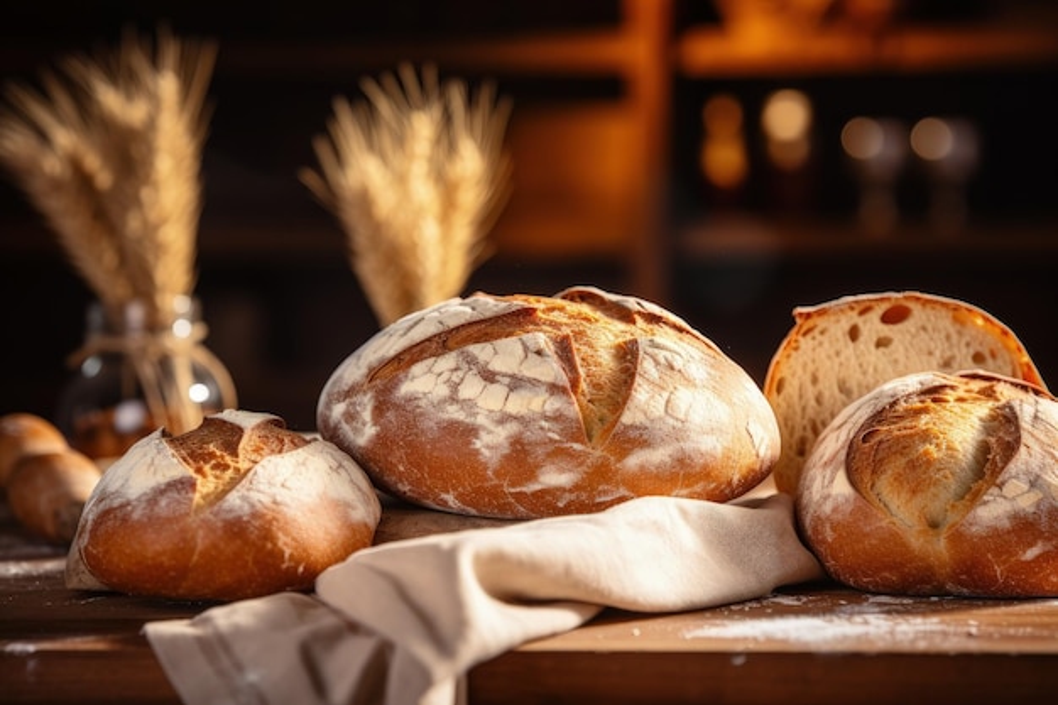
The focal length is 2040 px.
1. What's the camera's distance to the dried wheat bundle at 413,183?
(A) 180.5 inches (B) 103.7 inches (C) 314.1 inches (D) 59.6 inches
D
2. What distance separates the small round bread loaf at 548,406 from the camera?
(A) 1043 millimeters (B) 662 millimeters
A
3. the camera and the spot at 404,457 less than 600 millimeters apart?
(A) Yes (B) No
B
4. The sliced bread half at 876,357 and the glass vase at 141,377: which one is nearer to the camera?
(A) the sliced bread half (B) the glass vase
A
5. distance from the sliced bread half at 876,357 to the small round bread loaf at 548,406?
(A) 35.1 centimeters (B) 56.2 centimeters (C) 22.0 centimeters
C
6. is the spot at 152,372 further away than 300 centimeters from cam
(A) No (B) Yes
A
